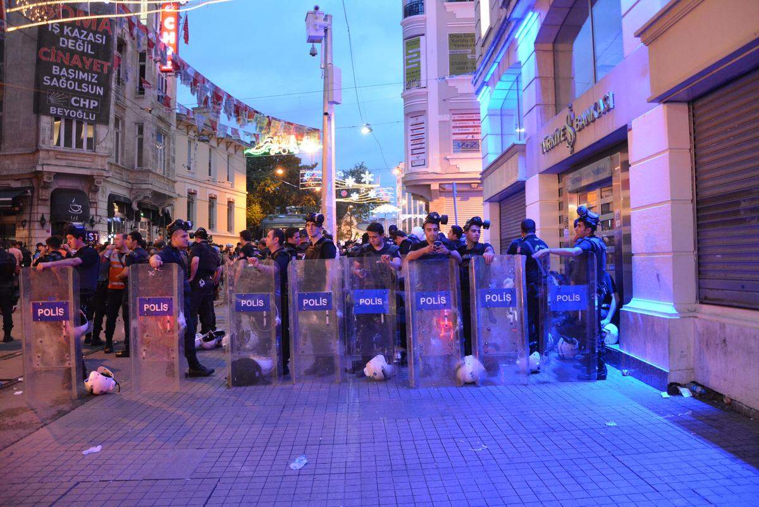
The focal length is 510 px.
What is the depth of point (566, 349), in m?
6.160
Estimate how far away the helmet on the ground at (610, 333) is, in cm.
685.2
